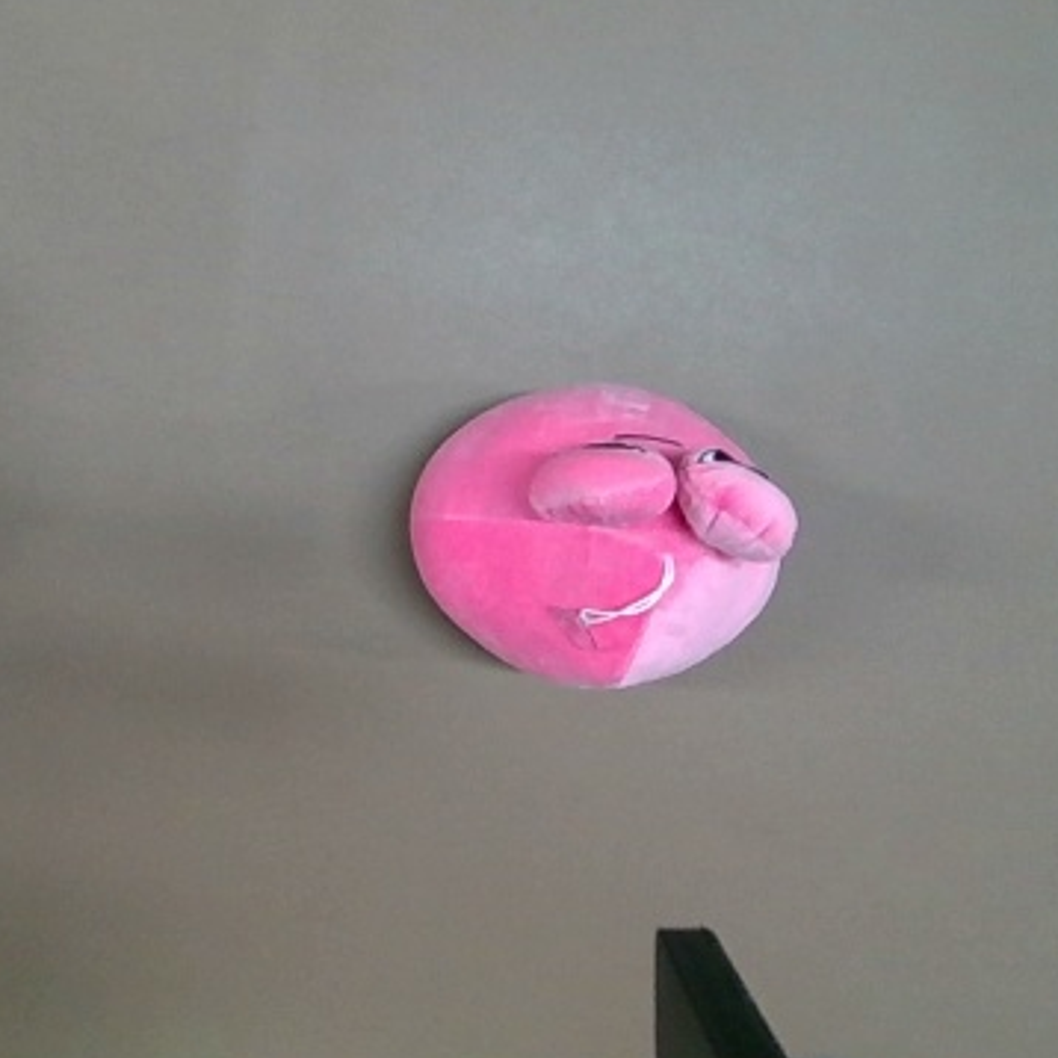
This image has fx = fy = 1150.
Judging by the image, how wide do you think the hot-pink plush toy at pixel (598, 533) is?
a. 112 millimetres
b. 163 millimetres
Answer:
b
